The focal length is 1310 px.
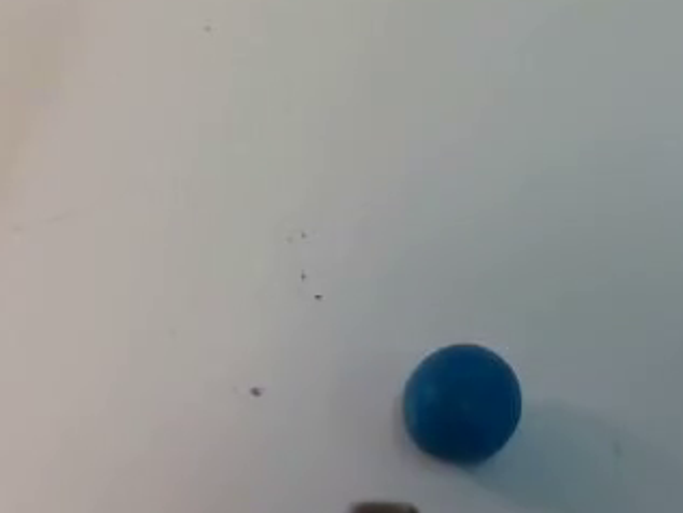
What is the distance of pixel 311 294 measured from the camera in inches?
20.84

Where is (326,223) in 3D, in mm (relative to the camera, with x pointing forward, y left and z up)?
(551, 6, 14)

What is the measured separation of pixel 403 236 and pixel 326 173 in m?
0.046

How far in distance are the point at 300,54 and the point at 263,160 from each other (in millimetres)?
66

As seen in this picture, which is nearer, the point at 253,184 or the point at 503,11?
the point at 253,184

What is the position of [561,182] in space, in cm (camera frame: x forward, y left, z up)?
(56.8, -9.6, 3.3)

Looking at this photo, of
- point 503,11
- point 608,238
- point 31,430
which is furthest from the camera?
point 503,11

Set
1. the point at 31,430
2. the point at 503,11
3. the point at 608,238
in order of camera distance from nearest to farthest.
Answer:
the point at 31,430
the point at 608,238
the point at 503,11

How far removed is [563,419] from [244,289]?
13.6 cm

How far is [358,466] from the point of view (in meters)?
0.484

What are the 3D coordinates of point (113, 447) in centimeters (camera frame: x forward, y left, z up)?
(48.8, 8.2, -6.9)

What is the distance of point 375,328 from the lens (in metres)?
0.521

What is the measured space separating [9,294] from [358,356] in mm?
137

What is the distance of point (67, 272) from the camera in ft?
1.746

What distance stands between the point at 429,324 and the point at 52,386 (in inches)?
5.67

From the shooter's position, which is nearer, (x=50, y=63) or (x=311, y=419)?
(x=311, y=419)

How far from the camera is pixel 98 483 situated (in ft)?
1.571

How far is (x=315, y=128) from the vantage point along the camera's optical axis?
582mm

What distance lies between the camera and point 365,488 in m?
0.480

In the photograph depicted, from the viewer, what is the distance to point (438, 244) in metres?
0.546

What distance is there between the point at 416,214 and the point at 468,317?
5.6cm

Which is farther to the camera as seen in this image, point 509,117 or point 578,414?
point 509,117

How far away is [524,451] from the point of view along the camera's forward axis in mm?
490
